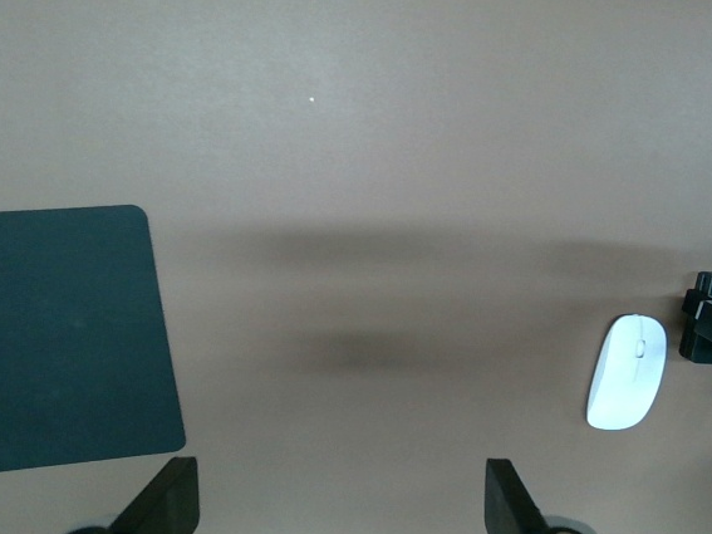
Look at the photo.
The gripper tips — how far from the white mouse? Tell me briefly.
roughly 37.0 centimetres

